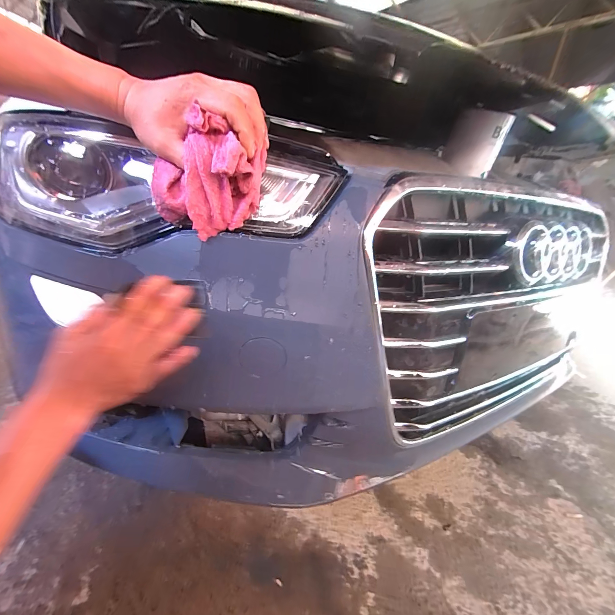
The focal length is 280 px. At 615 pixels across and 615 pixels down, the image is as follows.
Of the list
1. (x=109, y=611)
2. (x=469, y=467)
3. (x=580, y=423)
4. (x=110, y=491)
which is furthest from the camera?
(x=580, y=423)

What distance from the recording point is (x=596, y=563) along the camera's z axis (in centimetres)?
62.5

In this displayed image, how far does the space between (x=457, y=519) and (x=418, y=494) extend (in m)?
0.093

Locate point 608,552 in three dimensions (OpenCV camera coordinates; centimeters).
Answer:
(68.7, 55.9, 65.0)

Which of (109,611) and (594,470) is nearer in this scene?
(109,611)

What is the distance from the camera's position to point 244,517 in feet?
2.121

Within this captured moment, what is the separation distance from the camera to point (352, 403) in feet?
1.298

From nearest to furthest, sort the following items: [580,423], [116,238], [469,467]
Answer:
[116,238] < [469,467] < [580,423]

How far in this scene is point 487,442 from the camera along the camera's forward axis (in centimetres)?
92.3

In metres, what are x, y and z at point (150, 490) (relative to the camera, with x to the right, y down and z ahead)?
(-0.375, 0.439, 0.680)

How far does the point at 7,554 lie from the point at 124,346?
631 millimetres

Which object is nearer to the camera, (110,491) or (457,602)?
(457,602)

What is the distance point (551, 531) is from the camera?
68.0cm

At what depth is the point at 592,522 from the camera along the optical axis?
0.711m

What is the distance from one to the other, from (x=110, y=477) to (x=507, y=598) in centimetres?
90.3

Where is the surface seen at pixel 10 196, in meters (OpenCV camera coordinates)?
(-0.427, -0.161, 0.410)

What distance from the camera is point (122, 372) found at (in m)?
0.319

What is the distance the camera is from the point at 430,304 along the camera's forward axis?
0.403 metres

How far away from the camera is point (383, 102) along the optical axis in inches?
27.41

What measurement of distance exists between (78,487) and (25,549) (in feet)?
0.421

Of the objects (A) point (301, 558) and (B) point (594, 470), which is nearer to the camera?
(A) point (301, 558)

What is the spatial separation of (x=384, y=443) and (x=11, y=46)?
61.6 centimetres

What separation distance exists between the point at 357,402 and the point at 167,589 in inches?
20.62
